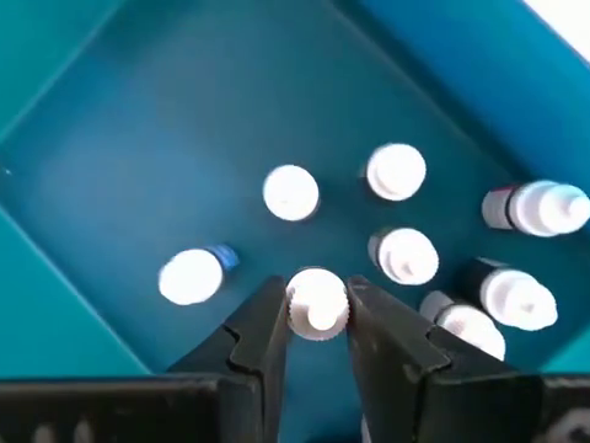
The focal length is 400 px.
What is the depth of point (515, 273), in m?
0.126
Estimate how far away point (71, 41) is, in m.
0.171
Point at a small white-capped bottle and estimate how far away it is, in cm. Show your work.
Pixel: (542, 208)
Edge pixels: (533, 234), (543, 180)
Apparent span = sqrt((543 - 533)^2 + (234 - 180)^2) = 55 px
Actual span: about 1.7 cm
Depth = focal length * actual span / apparent span = 400 * 1.7 / 55 = 12.4 cm
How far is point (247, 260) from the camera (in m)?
0.171
